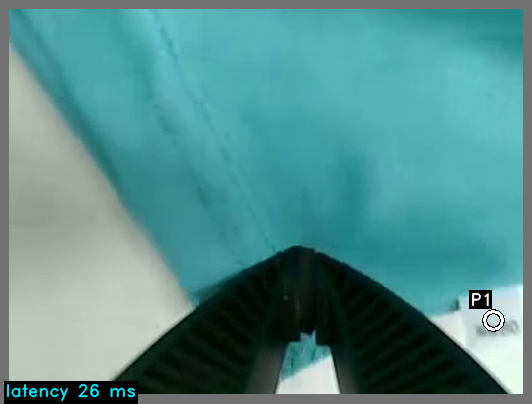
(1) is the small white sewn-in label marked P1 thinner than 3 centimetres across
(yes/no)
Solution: Yes
